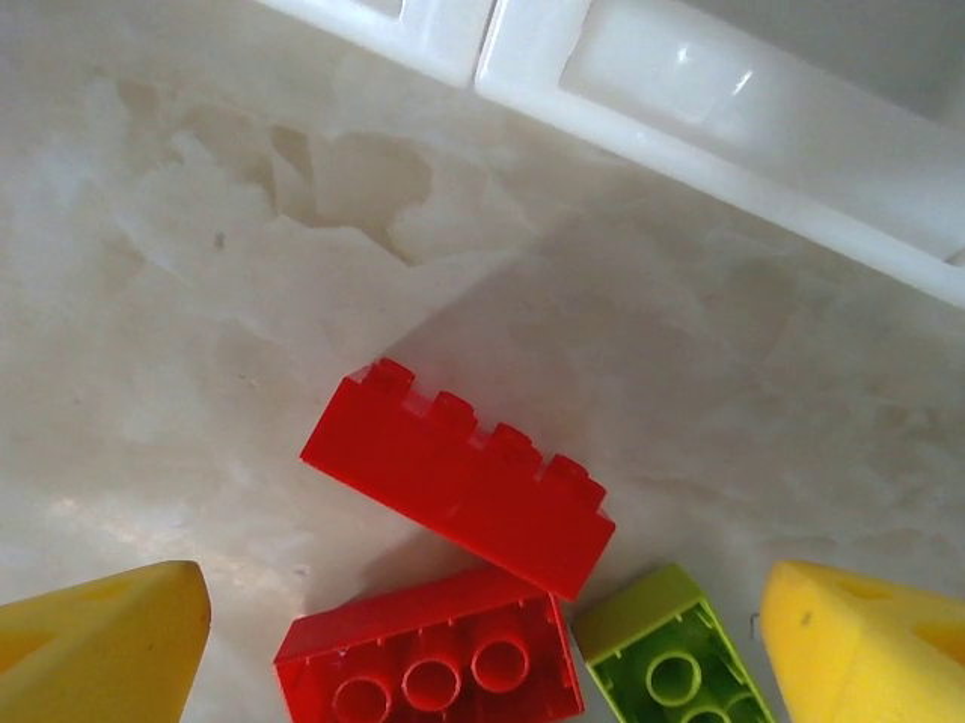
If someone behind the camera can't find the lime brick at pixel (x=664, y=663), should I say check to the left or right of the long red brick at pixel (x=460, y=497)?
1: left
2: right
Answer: 2
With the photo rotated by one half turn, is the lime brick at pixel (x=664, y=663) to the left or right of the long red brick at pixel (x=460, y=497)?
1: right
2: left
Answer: 2
